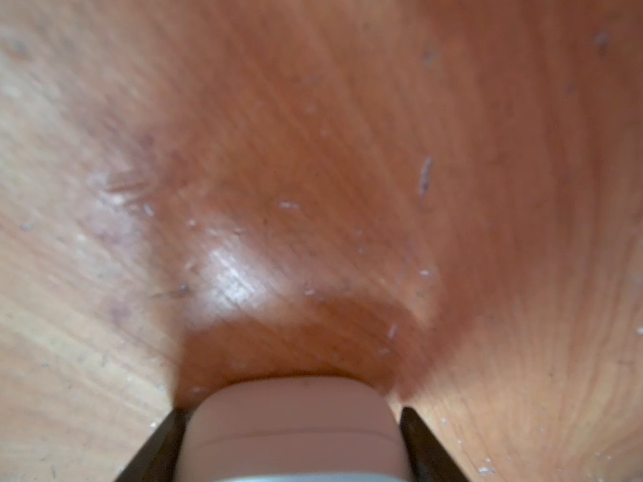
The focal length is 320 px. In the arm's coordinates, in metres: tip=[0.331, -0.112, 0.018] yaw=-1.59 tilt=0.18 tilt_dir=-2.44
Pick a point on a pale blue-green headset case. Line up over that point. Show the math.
Pale blue-green headset case: pixel (292, 441)
Where the gripper would land: (290, 424)
Error right in the picture ≈ -0.001 m
Error up in the picture ≈ 0.024 m (measured in the arm's xy plane; from this camera angle, the point appears below the landing spot)
Picture right, in the arm's axes = (cos(yaw), sin(yaw)) = (cos(-1.59), sin(-1.59)) = (-0.019, -1.000)
Picture up, in the arm's axes = (-sin(yaw), cos(yaw)) = (1.000, -0.019)
Move = error right × picture right + error up × picture up = -0.001 × (-0.019, -1.000) + 0.024 × (1.000, -0.019) = (0.024, 0.001) m
Target = tip + move = (0.331, -0.112) + (0.024, 0.001) = (0.355, -0.111) m
Length of the move = √(0.024² + 0.001²) = 0.024 m
Already lined up (within 0.02 m)? 0.024 ≥ 0.02, so no
